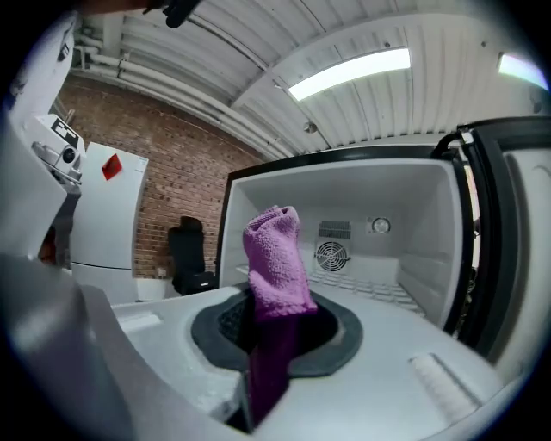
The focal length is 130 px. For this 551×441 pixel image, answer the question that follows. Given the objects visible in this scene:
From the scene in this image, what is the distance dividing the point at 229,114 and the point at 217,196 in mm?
1084

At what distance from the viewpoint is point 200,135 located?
139.8 cm

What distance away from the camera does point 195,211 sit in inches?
56.65

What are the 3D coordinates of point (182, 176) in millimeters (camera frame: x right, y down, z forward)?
(-1128, -508, 1301)

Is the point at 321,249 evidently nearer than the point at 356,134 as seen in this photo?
Yes

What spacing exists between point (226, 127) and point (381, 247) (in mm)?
2105

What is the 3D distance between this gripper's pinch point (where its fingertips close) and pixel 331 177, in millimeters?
156

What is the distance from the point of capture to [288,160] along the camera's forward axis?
18.9 centimetres

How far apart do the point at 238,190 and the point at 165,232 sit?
4.905 feet

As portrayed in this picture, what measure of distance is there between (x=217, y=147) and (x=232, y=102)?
654mm

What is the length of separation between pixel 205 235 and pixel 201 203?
0.408 meters

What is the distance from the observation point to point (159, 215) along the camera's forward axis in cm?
114.2

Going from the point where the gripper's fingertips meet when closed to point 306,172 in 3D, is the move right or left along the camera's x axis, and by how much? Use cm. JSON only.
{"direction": "right", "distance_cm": 4.8}

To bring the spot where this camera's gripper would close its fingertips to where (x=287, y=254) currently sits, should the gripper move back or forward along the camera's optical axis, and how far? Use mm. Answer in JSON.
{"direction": "back", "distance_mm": 24}

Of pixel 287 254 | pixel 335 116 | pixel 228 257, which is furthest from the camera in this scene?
pixel 335 116

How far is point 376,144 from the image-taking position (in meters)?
1.770

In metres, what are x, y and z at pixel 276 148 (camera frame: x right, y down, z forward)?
(-0.010, -1.194, 2.045)

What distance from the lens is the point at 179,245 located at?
43.36 inches

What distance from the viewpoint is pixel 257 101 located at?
1440 millimetres

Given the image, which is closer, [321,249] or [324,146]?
[321,249]

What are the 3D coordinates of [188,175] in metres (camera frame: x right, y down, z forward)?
(-1.070, -0.531, 1.358)

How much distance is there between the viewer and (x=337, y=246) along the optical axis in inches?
11.48

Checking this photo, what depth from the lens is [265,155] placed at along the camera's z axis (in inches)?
88.10

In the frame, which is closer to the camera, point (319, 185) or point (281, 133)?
point (319, 185)

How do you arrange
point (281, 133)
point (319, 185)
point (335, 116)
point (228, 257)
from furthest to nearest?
point (281, 133) → point (335, 116) → point (228, 257) → point (319, 185)

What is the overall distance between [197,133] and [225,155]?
0.498 meters

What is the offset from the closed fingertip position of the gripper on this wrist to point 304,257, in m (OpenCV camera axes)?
(0.080, 0.053, 0.235)
